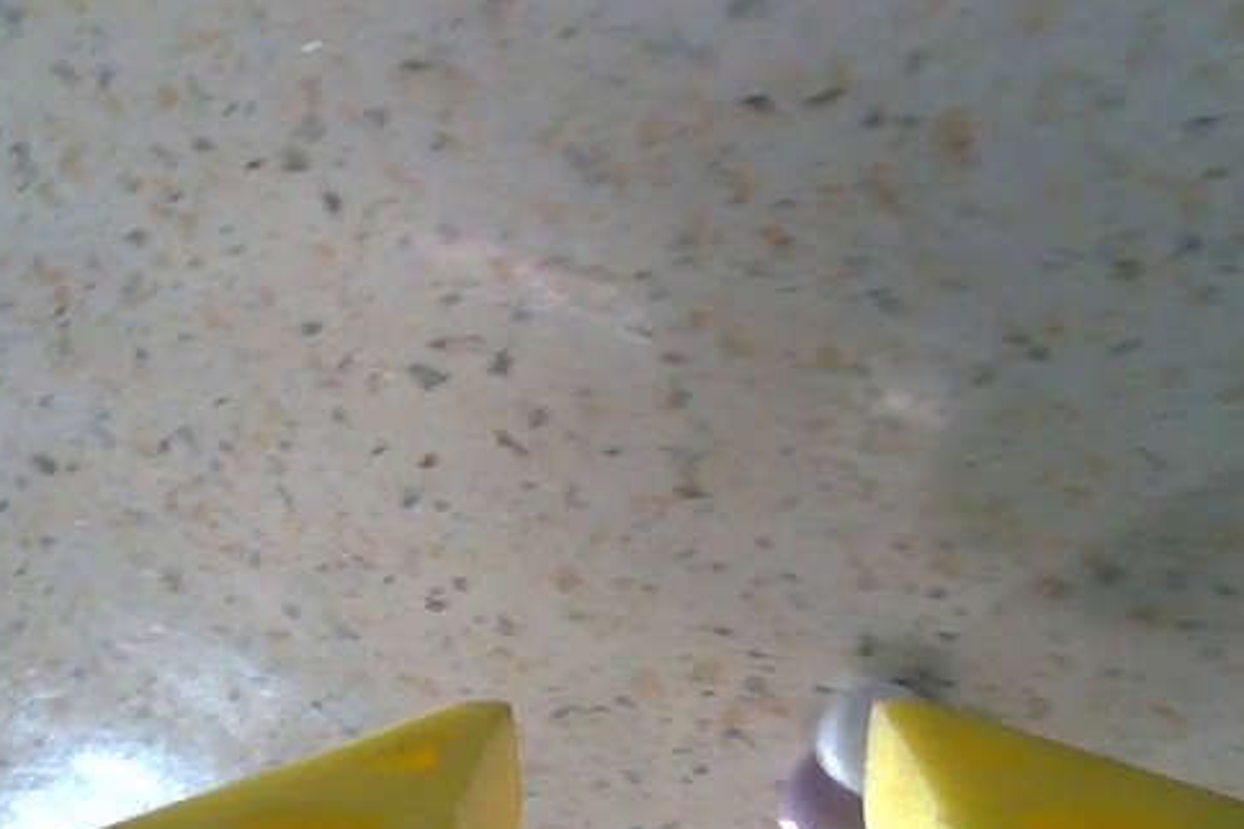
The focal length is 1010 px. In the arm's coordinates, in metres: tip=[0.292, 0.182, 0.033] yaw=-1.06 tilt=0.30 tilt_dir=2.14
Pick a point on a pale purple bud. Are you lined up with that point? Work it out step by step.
Pale purple bud: at (825, 812)
Where the gripper would land: (750, 595)
Error right in the picture ≈ 0.011 m
Error up in the picture ≈ -0.022 m
Picture right, in the arm's axes = (cos(yaw), sin(yaw)) = (cos(-1.06), sin(-1.06)) = (0.489, -0.872)
Picture up, in the arm's axes = (-sin(yaw), cos(yaw)) = (0.872, 0.489)
Move = error right · picture right + error up · picture up = 0.011 · (0.489, -0.872) + (-0.022) · (0.872, 0.489) = (-0.014, -0.020) m
New position = tip + move = (0.292, 0.182) + (-0.014, -0.020) = (0.278, 0.162) m
Distance to move = √((-0.014)² + (-0.020)²) = 0.024 m
Lined up (within 0.02 m)? 0.024 ≥ 0.02, so no
